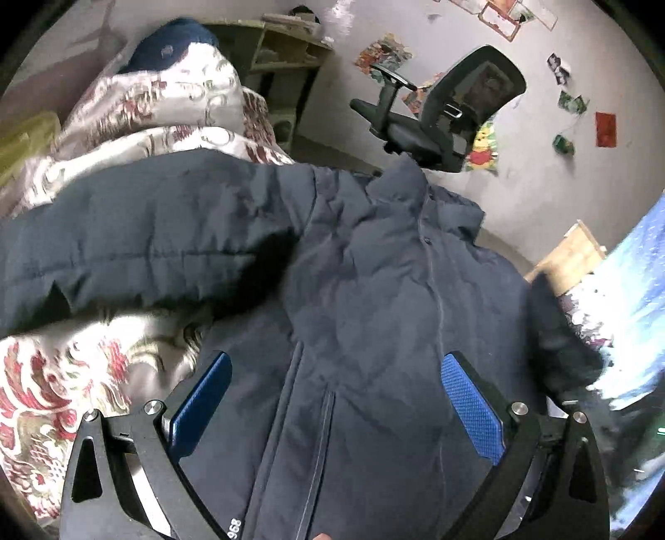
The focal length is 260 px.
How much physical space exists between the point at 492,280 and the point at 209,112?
1.836ft

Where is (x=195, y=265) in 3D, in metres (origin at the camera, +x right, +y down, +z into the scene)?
(-0.103, -0.010, 0.172)

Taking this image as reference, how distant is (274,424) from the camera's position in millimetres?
155

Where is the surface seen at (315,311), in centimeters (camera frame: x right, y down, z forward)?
(-1.7, 3.3, 25.6)

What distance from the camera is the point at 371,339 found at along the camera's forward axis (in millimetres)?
252

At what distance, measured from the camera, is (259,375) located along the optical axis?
0.18 meters

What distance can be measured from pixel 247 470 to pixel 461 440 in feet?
0.71

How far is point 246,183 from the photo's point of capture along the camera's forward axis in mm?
266

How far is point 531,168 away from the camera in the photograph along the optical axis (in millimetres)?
1354

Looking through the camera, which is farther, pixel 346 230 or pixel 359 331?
pixel 346 230

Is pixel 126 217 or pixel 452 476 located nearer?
pixel 126 217

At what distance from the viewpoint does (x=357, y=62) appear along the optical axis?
3.852ft

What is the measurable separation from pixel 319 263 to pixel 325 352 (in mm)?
107

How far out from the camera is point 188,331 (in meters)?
0.17

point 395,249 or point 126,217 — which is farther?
point 395,249

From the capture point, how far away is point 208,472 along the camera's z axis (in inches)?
4.40

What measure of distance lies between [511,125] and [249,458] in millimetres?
2065

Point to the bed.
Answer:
(62,395)
